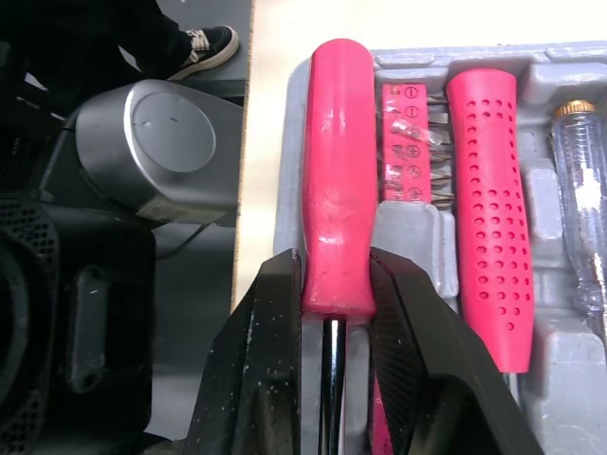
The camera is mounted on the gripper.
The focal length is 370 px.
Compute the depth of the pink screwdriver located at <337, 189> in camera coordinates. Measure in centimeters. 9.5 cm
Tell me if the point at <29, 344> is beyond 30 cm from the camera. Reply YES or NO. NO
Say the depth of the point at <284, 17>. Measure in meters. 0.174 m
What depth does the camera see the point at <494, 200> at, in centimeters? 11.8 cm
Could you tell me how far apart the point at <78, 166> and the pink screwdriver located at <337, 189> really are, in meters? 0.197 m
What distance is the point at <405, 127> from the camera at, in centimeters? 13.1 cm
